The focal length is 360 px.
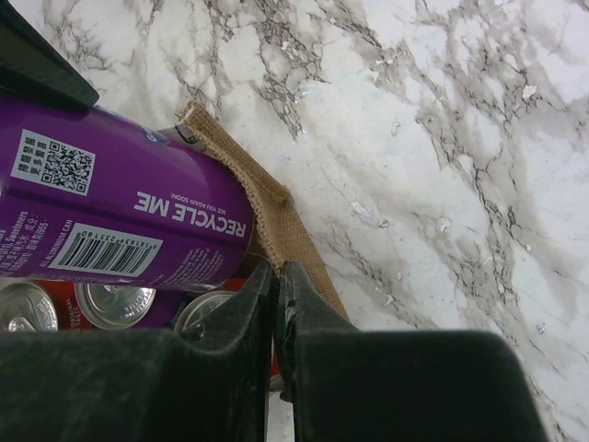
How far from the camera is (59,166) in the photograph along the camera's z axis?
3.97 inches

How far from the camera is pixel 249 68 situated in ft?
1.09

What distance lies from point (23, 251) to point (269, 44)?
11.45 inches

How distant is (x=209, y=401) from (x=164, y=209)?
94mm

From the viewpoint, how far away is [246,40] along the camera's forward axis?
337 millimetres

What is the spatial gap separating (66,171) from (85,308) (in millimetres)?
123

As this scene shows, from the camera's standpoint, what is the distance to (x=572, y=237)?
258mm

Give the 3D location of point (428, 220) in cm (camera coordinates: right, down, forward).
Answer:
(10.2, -0.2, 28.0)

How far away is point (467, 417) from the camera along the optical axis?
0.03 metres

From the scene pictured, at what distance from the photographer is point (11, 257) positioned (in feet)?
0.34

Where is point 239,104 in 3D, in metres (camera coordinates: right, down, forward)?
(-0.051, -0.107, 0.328)

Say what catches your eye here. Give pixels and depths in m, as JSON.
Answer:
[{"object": "held can", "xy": [120, 212], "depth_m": 0.116}]

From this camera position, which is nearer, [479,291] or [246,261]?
[246,261]

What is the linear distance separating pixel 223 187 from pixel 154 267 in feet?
0.14

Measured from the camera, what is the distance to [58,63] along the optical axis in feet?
0.35

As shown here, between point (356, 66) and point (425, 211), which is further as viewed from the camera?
point (356, 66)

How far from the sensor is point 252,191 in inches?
6.57

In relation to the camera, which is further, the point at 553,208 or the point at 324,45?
the point at 324,45
